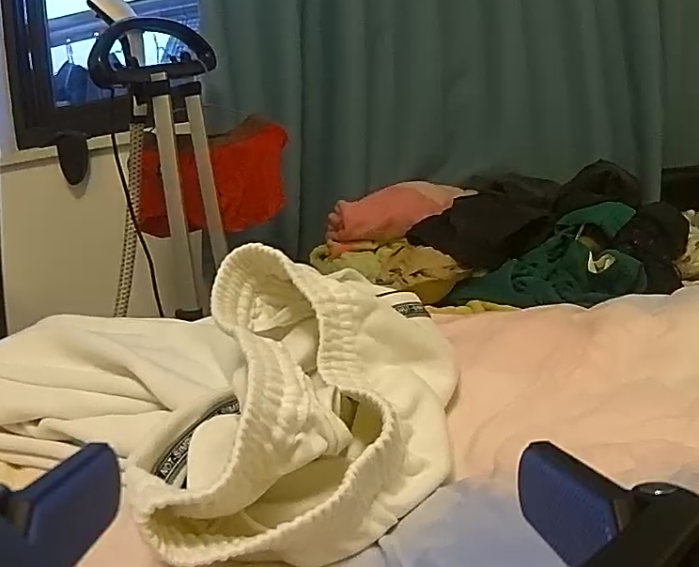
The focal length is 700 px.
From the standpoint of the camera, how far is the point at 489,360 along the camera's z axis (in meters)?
0.632

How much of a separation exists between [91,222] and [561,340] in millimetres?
1535

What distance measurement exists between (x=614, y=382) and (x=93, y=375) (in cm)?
45.5

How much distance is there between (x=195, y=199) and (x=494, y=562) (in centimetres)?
115.3

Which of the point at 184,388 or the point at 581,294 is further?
the point at 581,294

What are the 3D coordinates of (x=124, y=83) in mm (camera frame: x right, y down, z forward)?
(-384, -346, 1118)

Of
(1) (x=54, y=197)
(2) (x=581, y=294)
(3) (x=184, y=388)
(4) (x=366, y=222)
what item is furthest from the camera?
(1) (x=54, y=197)

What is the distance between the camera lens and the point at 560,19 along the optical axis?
166.5 cm

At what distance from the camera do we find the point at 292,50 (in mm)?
1653

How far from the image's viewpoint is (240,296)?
517 millimetres

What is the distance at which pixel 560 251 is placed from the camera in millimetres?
1351

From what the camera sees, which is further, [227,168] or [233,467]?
[227,168]

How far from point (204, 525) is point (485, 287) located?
3.316 ft

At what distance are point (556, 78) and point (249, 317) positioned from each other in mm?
1447

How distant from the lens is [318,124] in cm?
174.1

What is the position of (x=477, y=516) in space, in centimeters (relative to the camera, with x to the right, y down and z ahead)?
(8.2, 14.8, 42.0)

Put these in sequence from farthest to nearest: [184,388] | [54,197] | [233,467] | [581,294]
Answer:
[54,197] > [581,294] > [184,388] > [233,467]

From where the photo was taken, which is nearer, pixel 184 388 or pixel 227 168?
pixel 184 388

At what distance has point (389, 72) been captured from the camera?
1.715 metres

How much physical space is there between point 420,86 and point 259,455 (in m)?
1.460

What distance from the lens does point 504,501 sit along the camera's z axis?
0.430 meters

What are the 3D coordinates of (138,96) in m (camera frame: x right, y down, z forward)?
(-0.374, -0.336, 1.172)

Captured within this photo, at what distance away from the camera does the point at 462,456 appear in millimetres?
502
